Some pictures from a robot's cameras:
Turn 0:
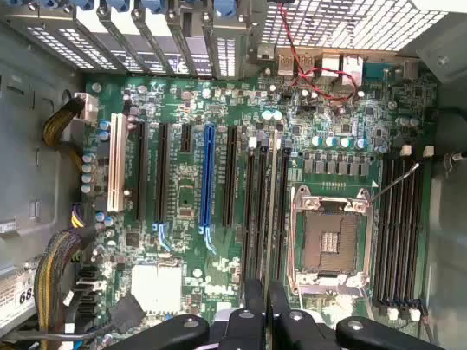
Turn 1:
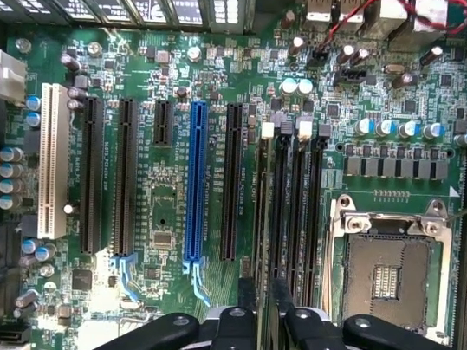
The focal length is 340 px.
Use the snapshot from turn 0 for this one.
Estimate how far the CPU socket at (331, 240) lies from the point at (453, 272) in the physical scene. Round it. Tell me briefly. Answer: About 0.10 meters.
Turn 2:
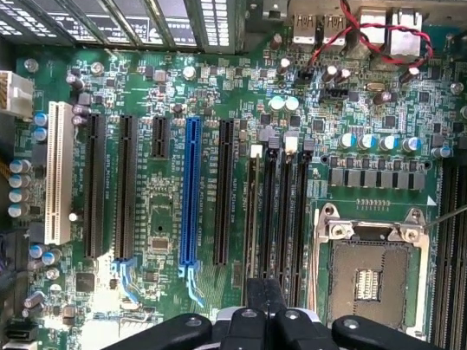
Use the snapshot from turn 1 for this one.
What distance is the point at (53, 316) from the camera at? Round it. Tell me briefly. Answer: It's roughly 0.19 meters from the lens.
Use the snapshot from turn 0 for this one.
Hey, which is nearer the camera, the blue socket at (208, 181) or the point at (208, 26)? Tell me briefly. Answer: The point at (208, 26) is nearer the lens.
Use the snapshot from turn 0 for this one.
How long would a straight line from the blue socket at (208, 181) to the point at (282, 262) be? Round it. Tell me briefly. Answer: About 0.10 meters apart.
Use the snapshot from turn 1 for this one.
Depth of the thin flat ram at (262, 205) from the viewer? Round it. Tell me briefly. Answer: Estimated at 0.19 meters.
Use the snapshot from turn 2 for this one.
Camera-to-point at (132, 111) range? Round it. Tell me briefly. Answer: About 0.21 meters from the camera.
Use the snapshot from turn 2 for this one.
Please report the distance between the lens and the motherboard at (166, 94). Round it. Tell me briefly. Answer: Estimated at 0.21 meters.
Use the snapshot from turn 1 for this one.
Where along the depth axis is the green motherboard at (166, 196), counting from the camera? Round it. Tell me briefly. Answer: The green motherboard at (166, 196) sits about 0.20 meters away.
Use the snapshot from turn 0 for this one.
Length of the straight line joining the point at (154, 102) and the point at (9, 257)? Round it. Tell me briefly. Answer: My estimate is 0.16 meters.
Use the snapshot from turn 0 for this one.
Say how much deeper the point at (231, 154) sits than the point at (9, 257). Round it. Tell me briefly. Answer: Looks like 0.08 meters.
